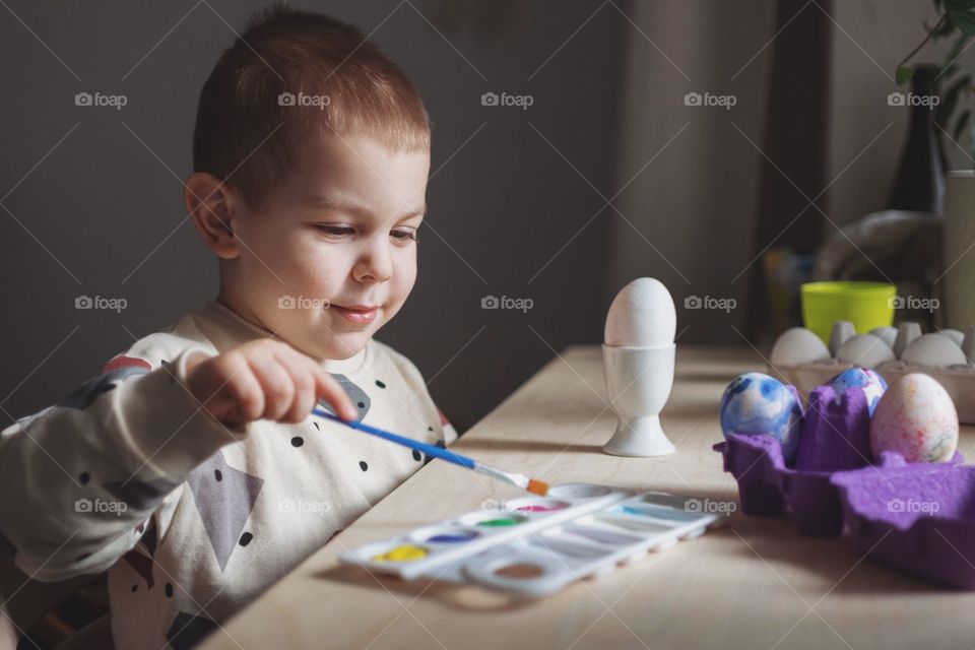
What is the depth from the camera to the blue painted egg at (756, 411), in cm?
70.1
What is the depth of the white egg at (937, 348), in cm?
96.3
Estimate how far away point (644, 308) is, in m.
0.870
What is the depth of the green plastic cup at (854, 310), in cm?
121.1
